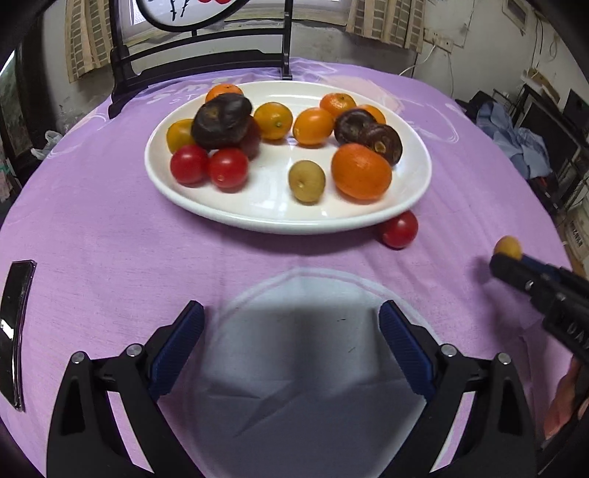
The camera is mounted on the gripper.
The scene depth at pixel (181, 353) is 82mm.
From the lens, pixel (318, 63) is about 396mm away.
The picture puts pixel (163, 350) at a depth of 70mm.
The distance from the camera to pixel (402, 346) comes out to 83mm.
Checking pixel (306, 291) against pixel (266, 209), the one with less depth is pixel (306, 291).
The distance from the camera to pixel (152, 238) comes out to 140mm.
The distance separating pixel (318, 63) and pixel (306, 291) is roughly 514mm.
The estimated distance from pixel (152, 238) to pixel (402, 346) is 165mm.
